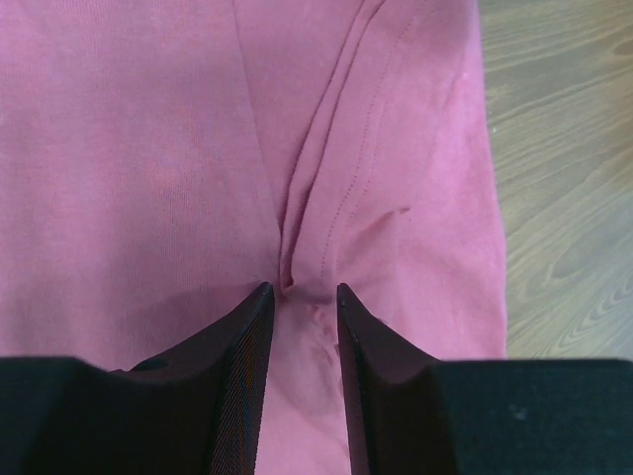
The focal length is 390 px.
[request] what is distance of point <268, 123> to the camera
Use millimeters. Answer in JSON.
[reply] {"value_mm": 148}
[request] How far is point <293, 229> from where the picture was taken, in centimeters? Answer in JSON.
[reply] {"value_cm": 16}
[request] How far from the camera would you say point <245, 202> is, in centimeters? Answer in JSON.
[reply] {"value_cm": 15}
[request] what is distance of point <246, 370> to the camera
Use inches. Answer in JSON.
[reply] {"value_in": 4}
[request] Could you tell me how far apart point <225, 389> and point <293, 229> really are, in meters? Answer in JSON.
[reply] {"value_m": 0.09}
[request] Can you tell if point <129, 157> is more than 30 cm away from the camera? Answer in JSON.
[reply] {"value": false}
